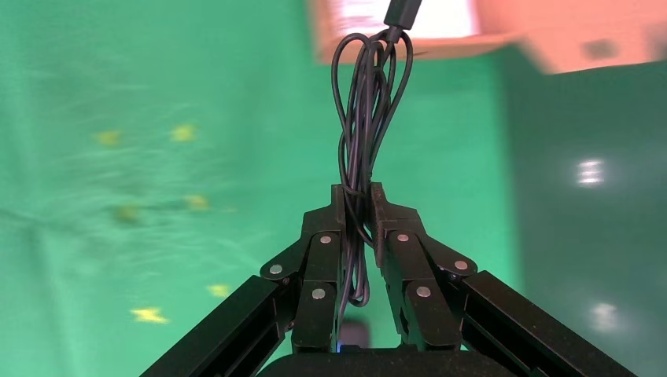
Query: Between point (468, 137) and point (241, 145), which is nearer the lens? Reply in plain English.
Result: Point (241, 145) is nearer.
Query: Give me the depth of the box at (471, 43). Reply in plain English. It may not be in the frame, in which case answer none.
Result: Around 33.4 centimeters.
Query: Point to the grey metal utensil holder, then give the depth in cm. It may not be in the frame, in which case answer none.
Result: none
